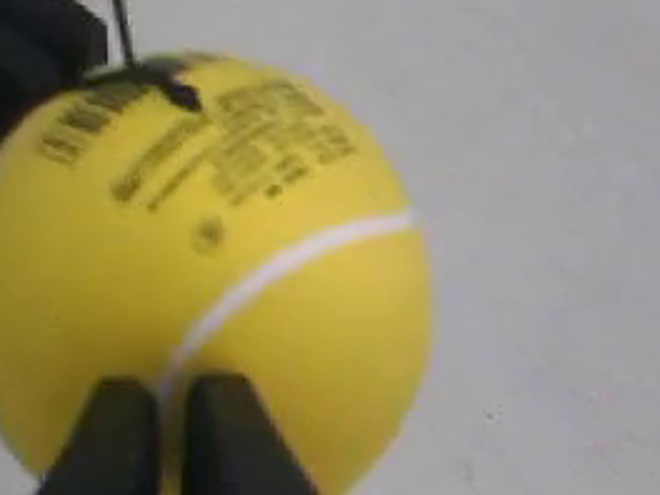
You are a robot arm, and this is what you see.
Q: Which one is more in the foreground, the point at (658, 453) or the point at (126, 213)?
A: point at (126, 213)
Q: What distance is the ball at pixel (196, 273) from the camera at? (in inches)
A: 4.6
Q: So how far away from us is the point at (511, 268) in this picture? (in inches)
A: 18.8
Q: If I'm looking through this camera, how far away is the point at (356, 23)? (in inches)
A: 24.7
